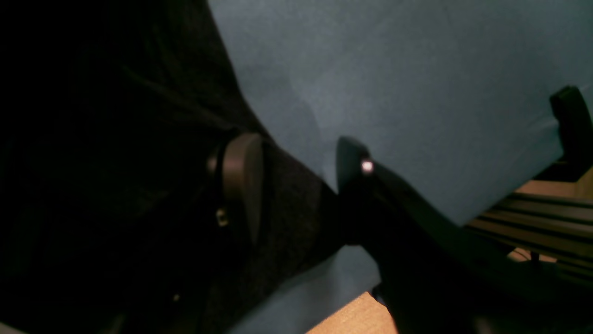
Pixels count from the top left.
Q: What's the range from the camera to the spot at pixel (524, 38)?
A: Roughly 15.2 centimetres.
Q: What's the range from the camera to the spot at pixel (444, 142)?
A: Roughly 14.6 centimetres.
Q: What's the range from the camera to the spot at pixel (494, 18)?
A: Roughly 14.5 centimetres.
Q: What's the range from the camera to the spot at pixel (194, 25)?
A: Roughly 9.9 centimetres.
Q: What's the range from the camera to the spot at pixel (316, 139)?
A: Roughly 13.0 centimetres.
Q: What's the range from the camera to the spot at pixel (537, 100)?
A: Roughly 15.8 centimetres.
